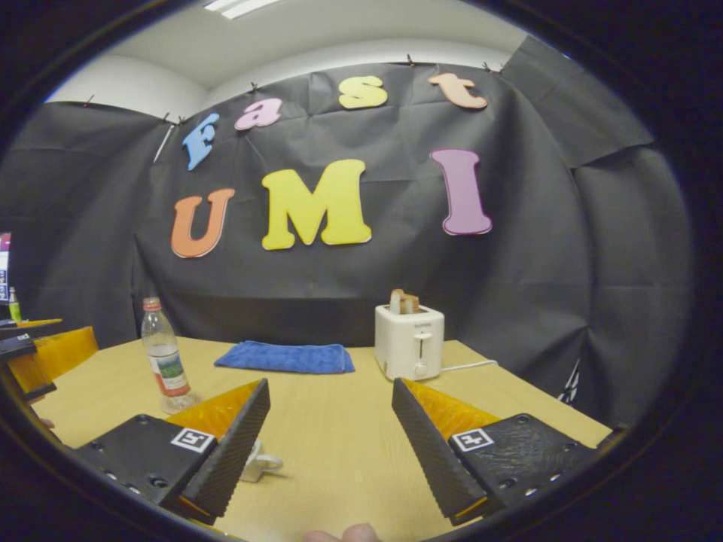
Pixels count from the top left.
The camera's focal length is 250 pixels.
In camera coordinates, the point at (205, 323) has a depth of 737 millimeters.
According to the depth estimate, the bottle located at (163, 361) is 259 millimeters from the camera.
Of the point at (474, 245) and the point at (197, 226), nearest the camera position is the point at (474, 245).
